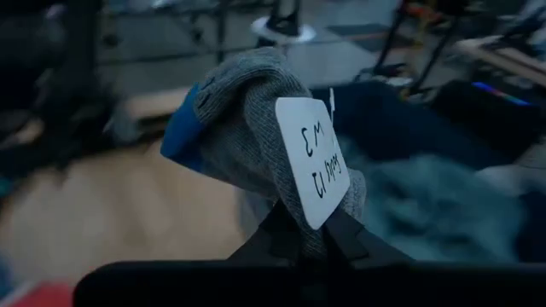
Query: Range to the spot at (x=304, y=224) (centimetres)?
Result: The spot at (x=304, y=224) sits about 7.7 centimetres away.
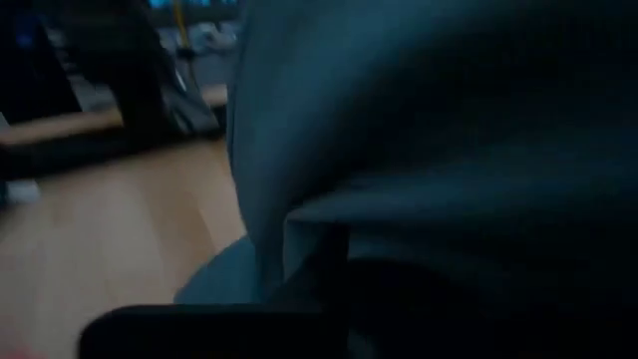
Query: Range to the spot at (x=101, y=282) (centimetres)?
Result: The spot at (x=101, y=282) sits about 25.1 centimetres away.
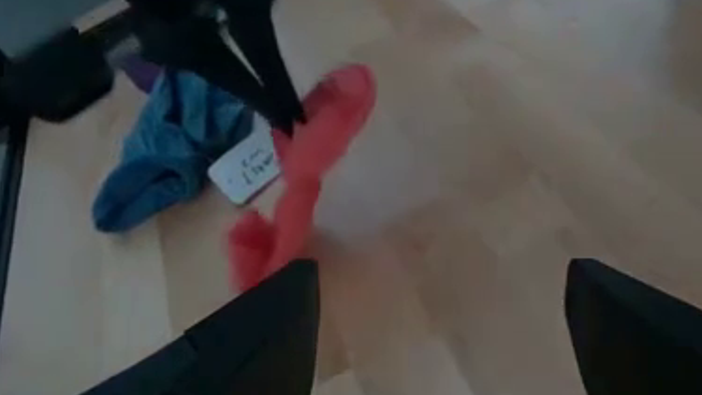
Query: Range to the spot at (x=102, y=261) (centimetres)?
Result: The spot at (x=102, y=261) sits about 41.9 centimetres away.
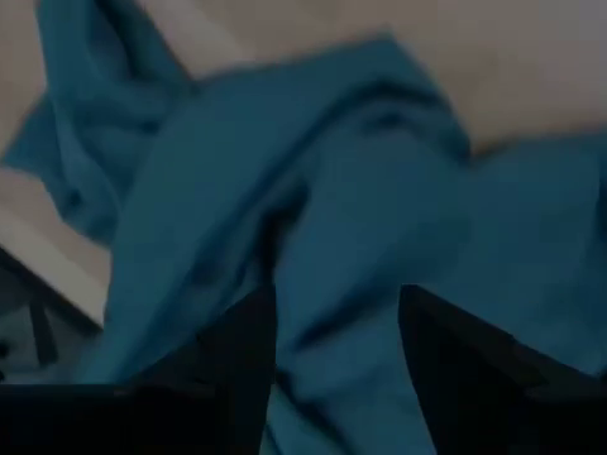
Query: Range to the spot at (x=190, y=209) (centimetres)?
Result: The spot at (x=190, y=209) sits about 19.0 centimetres away.
